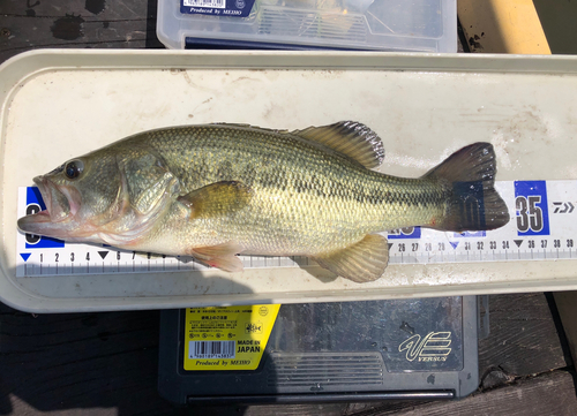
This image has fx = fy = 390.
Planning a pinch grasp on the largemouth bass: how wide is it? A rough figure will do. Tell me briefly.
About 8 cm.
Tell me the actual length of the largemouth bass. A rough figure will do. Tell me briefly.
close to 31 cm
how long the gray plastic box at <341, 354> in real life
A rough figure will do. Tell me briefly.
I'd guess 27 cm.
